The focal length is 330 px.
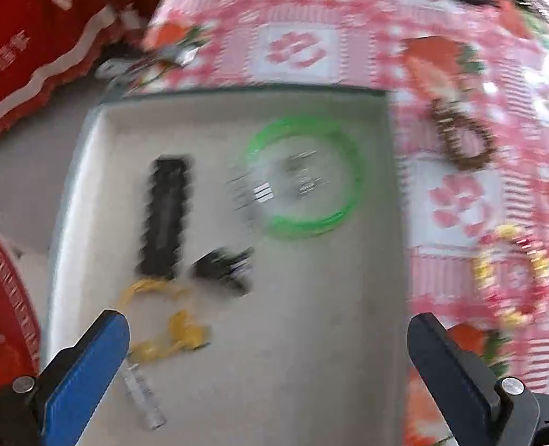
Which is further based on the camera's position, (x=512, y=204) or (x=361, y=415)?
(x=512, y=204)

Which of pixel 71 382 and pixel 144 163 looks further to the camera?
pixel 144 163

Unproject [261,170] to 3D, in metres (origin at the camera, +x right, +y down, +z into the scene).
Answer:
(-0.008, -0.034, 0.213)

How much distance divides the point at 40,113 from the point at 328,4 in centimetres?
112.8

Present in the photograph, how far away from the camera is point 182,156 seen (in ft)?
0.73

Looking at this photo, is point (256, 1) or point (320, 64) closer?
point (320, 64)

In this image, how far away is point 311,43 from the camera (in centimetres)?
25.1

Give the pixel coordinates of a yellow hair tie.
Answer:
(166, 328)

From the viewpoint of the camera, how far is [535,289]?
0.18 metres

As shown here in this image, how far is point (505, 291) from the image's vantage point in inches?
7.19

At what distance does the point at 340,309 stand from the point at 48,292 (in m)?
0.18

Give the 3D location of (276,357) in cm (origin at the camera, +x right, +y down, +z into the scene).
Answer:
(0.1, 7.7, 18.1)

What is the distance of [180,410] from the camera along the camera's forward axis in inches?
6.84

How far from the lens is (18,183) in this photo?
0.88 m

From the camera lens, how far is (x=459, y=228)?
19.8 cm

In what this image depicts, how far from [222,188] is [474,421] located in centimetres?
18.8

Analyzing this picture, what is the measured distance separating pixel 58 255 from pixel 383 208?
0.682ft

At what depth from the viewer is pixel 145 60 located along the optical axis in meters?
0.26

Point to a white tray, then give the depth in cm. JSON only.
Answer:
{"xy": [317, 361], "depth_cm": 17.9}

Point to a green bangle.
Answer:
[304,177]

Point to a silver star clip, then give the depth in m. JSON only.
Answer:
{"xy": [141, 394], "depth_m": 0.176}

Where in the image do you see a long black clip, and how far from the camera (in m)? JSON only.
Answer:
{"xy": [166, 220], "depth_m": 0.205}
